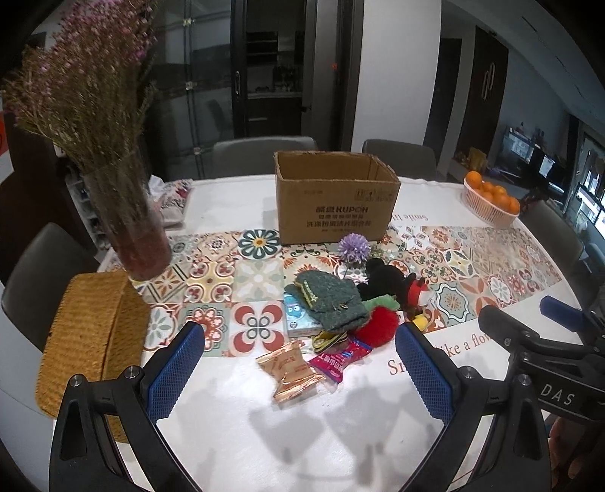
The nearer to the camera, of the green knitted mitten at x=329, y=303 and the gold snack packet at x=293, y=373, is the gold snack packet.
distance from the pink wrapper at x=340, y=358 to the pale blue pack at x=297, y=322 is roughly 82 millimeters
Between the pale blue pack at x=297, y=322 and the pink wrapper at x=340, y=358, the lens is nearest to the pink wrapper.
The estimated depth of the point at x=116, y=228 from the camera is 312 millimeters.
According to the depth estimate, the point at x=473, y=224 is 589 millimeters from the camera.
